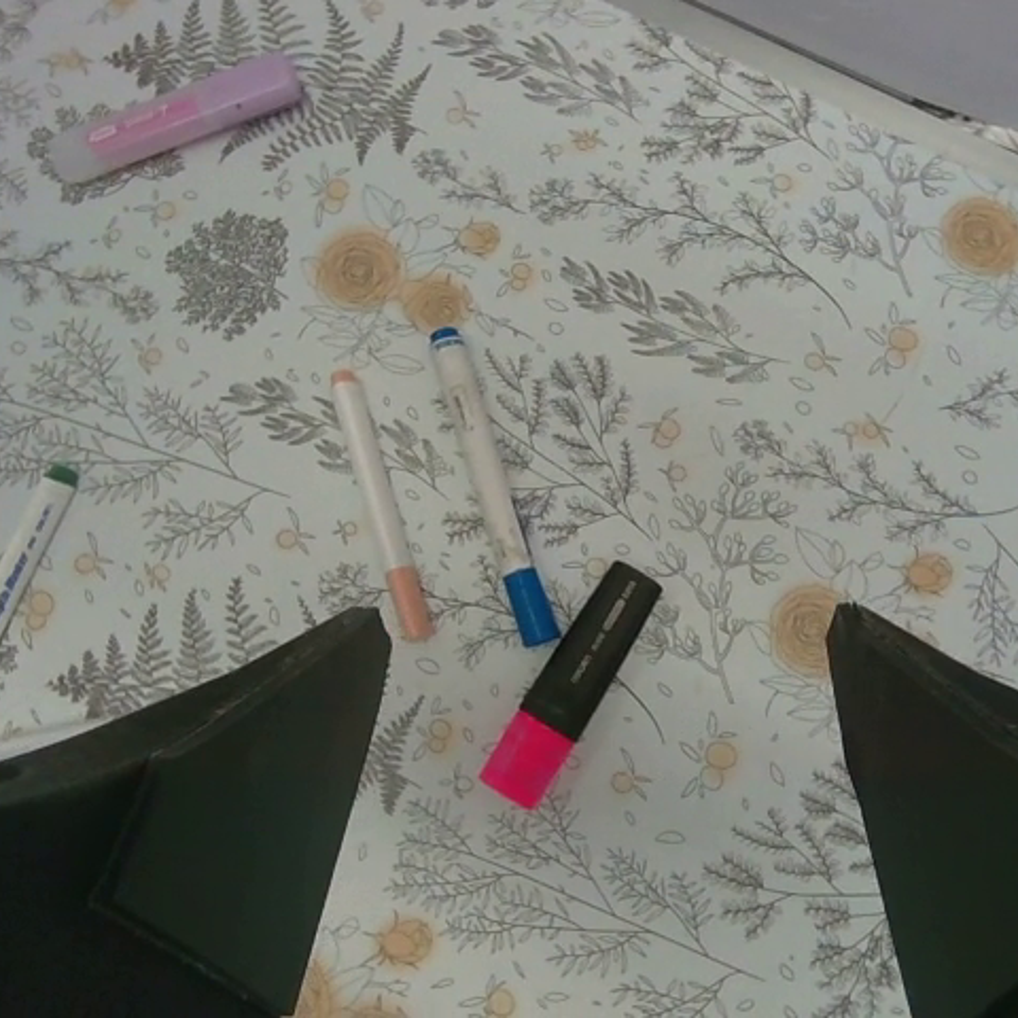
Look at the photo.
range to the green-capped marker seen at (9, 601): 0.35 m.
the stubby highlighter seen at (573, 683) depth from viewpoint: 0.33 m.
distance from the slim blue-capped pen seen at (482, 484) to the flat lilac bar seen at (174, 117): 0.23 m.
range the peach-tipped stick seen at (382, 503) to the stubby highlighter seen at (573, 683): 0.11 m.
width (the stubby highlighter seen at (573, 683)): 0.03 m.
longest side of the stubby highlighter seen at (573, 683): 0.10 m.
